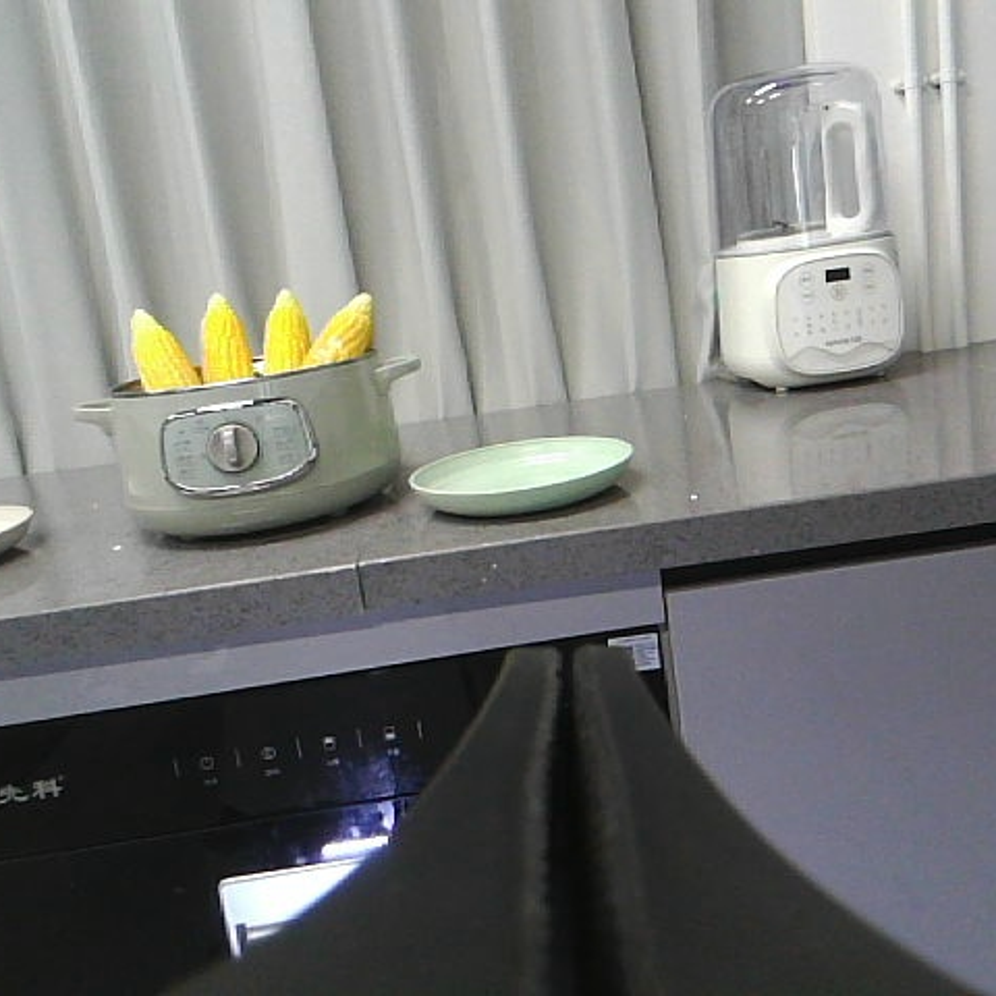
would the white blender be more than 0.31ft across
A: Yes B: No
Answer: A
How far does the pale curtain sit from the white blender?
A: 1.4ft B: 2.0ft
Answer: B
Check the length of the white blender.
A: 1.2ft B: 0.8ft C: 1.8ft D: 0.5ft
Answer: A
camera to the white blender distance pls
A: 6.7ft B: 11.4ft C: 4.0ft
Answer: C
